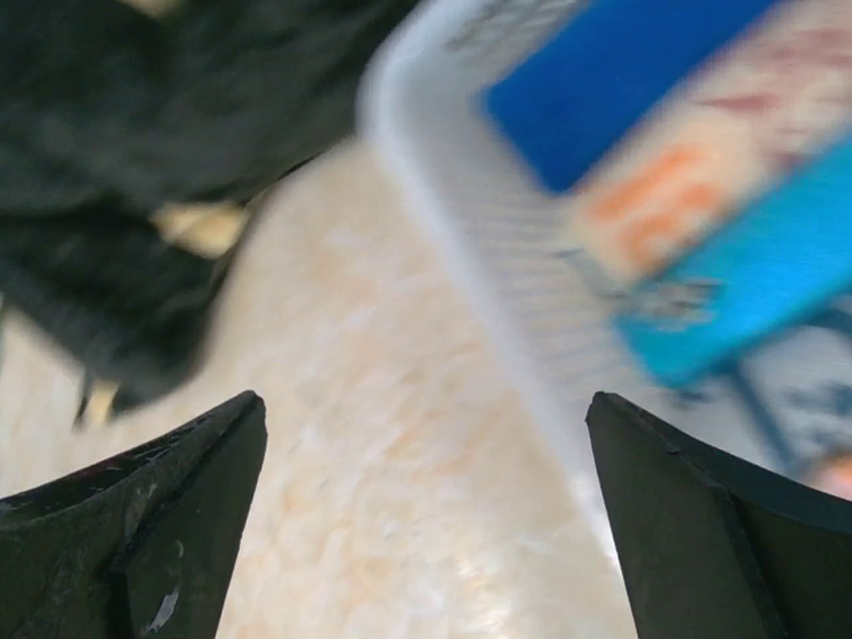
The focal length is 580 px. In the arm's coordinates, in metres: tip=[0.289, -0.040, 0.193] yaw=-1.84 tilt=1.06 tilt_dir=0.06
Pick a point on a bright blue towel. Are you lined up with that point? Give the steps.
Bright blue towel: pixel (573, 99)
Going straight down, the gripper lands at: (604, 393)
Error right in the picture ≈ 0.012 m (as if seen from straight overhead; perspective puts the point's pixel left of the landing spot)
Error up in the picture ≈ 0.122 m
Picture right, in the arm's axes = (cos(yaw), sin(yaw)) = (cos(-1.84), sin(-1.84)) = (-0.266, -0.964)
Picture up, in the arm's axes = (-sin(yaw), cos(yaw)) = (0.964, -0.266)
Move = error right × picture right + error up × picture up = 0.012 × (-0.266, -0.964) + 0.122 × (0.964, -0.266) = (0.114, -0.044) m
Goal = tip + move = (0.289, -0.040) + (0.114, -0.044) = (0.403, -0.084) m
Length of the move = √(0.114² + (-0.044)²) = 0.122 m
Lined up (within 0.02 m)? 0.122 ≥ 0.02, so no
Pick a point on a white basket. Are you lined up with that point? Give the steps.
White basket: pixel (482, 209)
Going straight down, the gripper lands at: (604, 393)
Error right in the picture ≈ -0.030 m
Error up in the picture ≈ 0.081 m
Picture right, in the arm's axes = (cos(yaw), sin(yaw)) = (cos(-1.84), sin(-1.84)) = (-0.266, -0.964)
Picture up, in the arm's axes = (-sin(yaw), cos(yaw)) = (0.964, -0.266)
Move = error right × picture right + error up × picture up = -0.030 × (-0.266, -0.964) + 0.081 × (0.964, -0.266) = (0.086, 0.007) m
Goal = tip + move = (0.289, -0.040) + (0.086, 0.007) = (0.375, -0.033) m
Length of the move = √(0.086² + 0.007²) = 0.086 m
Lined up (within 0.02 m)? 0.086 ≥ 0.02, so no
